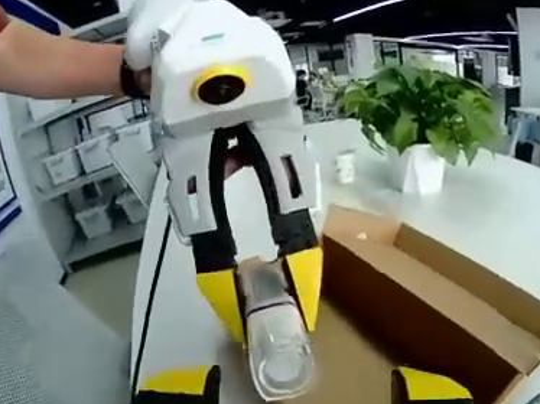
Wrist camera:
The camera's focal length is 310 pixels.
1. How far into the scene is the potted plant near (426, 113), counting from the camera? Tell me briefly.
21.8 inches.
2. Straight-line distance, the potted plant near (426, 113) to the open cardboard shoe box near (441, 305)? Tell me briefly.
approx 17.7 inches
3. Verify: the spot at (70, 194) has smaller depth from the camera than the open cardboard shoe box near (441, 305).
No
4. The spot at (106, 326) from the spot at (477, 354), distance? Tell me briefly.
Somewhere around 17.2 inches.
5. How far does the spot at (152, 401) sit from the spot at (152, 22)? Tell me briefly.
They're about 6.1 inches apart.
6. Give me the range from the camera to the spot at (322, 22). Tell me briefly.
Somewhere near 212.5 inches.
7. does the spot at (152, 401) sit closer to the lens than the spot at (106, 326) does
Yes
